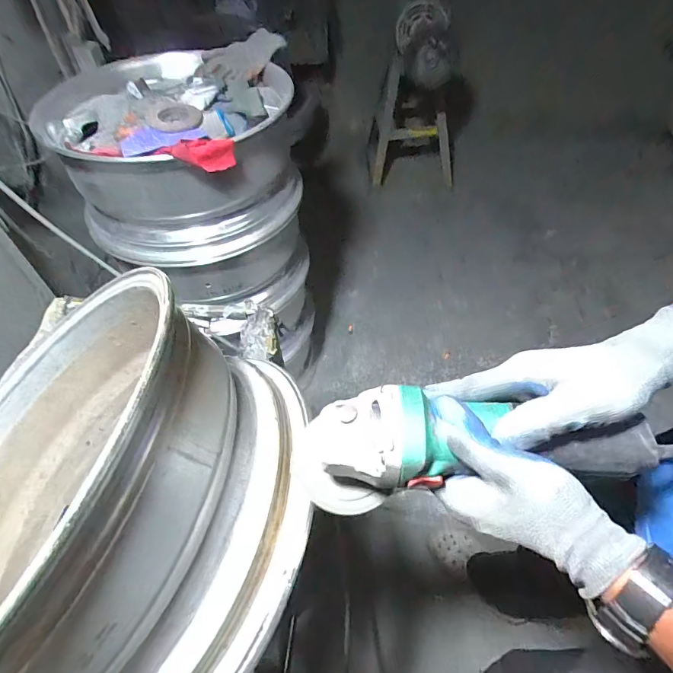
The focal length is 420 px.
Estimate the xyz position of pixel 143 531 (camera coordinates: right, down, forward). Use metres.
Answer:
(-0.132, 0.134, 0.288)

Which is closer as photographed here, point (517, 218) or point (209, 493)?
point (209, 493)

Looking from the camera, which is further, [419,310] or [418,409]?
[419,310]

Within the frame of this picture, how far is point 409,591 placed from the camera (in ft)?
3.34

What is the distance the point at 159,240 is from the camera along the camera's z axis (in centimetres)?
80.7

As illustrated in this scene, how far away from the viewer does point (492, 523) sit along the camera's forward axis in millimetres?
301

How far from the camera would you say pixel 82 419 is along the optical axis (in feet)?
1.86

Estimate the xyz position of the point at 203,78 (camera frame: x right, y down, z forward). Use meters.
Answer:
(-0.250, -0.485, 0.794)

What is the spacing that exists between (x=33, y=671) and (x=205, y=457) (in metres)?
0.15

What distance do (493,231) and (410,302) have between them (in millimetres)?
783

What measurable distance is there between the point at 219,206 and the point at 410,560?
3.080 ft

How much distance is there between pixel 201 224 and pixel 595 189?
183.3cm

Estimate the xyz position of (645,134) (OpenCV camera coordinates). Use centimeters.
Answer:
(127.4, -83.4, 174.1)

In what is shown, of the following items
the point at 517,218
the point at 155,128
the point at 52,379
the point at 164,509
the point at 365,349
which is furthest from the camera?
the point at 517,218

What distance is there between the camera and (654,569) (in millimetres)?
253

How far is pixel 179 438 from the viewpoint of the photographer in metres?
0.31

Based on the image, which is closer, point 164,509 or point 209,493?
point 164,509

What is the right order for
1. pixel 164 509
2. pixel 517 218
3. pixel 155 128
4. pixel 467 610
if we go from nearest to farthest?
pixel 164 509 < pixel 155 128 < pixel 467 610 < pixel 517 218

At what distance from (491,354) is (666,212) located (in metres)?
1.07

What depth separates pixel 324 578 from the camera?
3.369ft

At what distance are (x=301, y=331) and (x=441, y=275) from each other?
618mm

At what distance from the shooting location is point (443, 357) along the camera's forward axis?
1445 mm

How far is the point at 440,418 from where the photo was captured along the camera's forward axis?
30.8 centimetres
